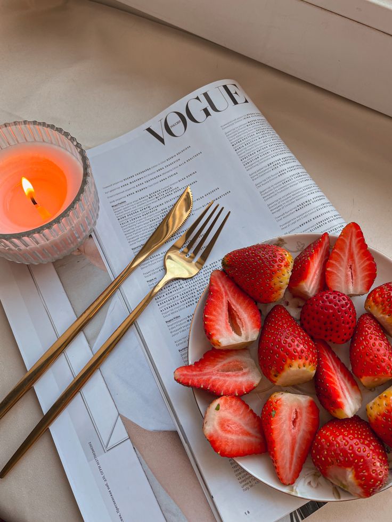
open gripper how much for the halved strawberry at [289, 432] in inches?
~1.1 in
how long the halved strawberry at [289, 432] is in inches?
~1.9 in
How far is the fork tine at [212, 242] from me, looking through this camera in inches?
~17.1 in
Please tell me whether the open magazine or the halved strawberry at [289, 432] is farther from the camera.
The open magazine
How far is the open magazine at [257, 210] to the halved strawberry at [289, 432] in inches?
~5.7 in
